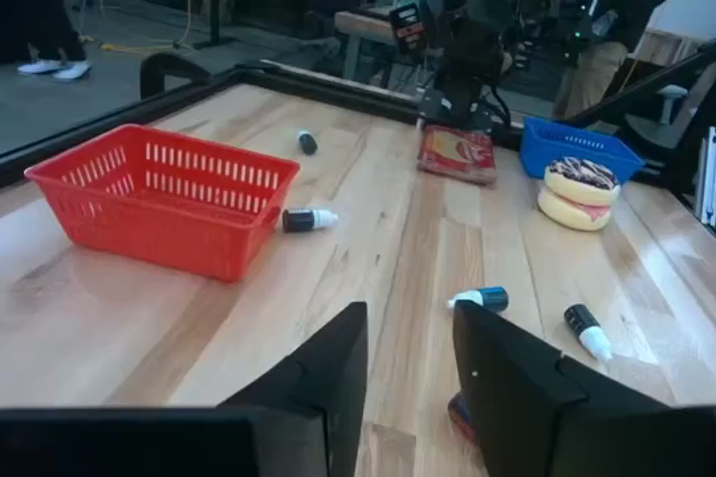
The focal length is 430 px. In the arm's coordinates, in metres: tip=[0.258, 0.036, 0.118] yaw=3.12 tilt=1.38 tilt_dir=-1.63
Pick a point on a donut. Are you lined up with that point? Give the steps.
Donut: at (581, 180)
Going straight down, the gripper lands: below the image
Error right in the image ≈ 0.232 m
Error up in the image ≈ 0.355 m
Image right, in the arm's axes = (cos(yaw), sin(yaw)) = (cos(3.12), sin(3.12)) = (-1.000, 0.022)
Image up, in the arm's axes = (-sin(yaw), cos(yaw)) = (-0.022, -1.000)
Move = error right * image right + error up * image up = 0.232 * (-1.000, 0.022) + 0.355 * (-0.022, -1.000) = (-0.240, -0.350) m
Target = tip + move = (0.258, 0.036) + (-0.240, -0.350) = (0.018, -0.314) m
Length of the move = sqrt((-0.240)^2 + (-0.350)^2) = 0.424 m
Lined up (within 0.02 m)? 0.424 >= 0.02, so no
